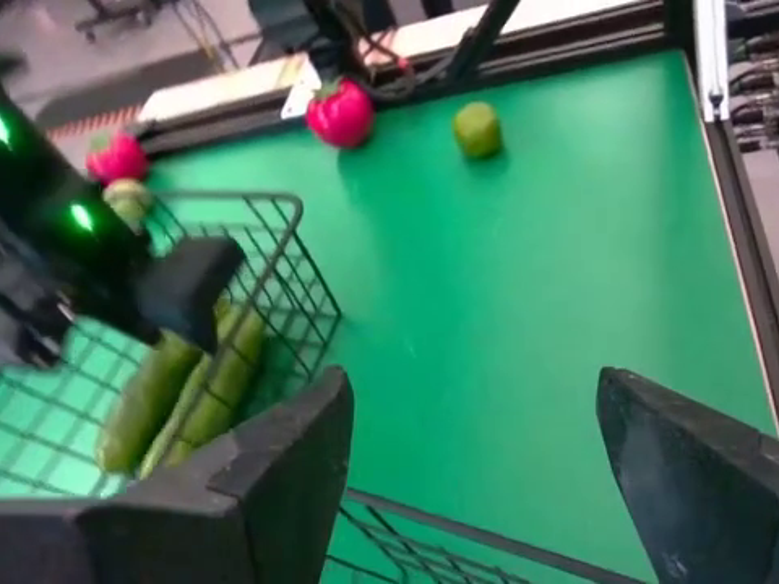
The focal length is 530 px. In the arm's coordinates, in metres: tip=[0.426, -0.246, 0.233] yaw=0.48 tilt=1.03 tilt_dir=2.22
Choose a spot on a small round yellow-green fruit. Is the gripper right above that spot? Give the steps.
Small round yellow-green fruit: pixel (477, 127)
Where the gripper would land: (563, 582)
Error right in the picture ~ -0.019 m
Error up in the picture ~ 0.364 m
Picture right, in the arm's axes = (cos(yaw), sin(yaw)) = (cos(0.48), sin(0.48)) = (0.887, 0.462)
Picture up, in the arm's axes = (-sin(yaw), cos(yaw)) = (-0.462, 0.887)
Move = error right * picture right + error up * picture up = -0.019 * (0.887, 0.462) + 0.364 * (-0.462, 0.887) = (-0.185, 0.314) m
Goal = tip + move = (0.426, -0.246) + (-0.185, 0.314) = (0.241, 0.068) m
Distance to move = sqrt((-0.185)**2 + 0.314**2) = 0.364 m
Lined up (within 0.02 m)? 0.364 >= 0.02, so no
